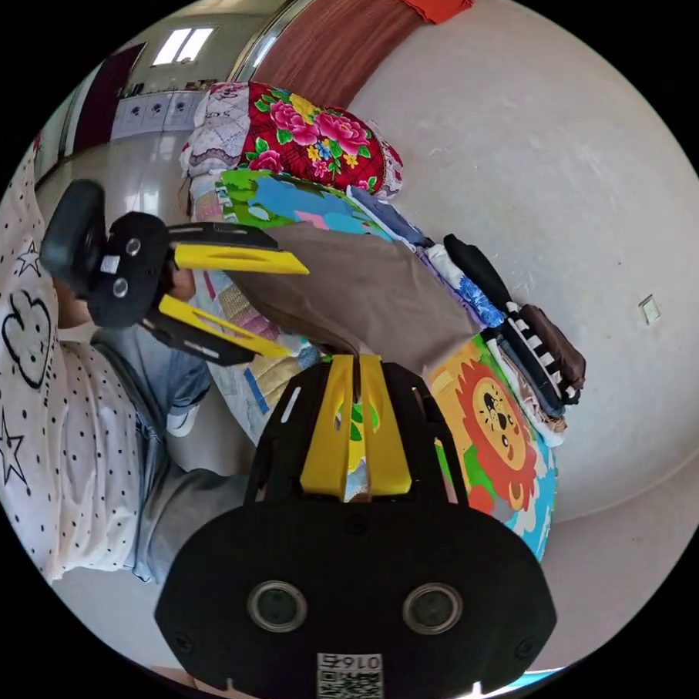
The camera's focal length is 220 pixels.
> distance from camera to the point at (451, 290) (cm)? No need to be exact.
77
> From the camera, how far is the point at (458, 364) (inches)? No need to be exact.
21
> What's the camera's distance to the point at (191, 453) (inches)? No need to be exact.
26
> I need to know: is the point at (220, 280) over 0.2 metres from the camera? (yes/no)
yes
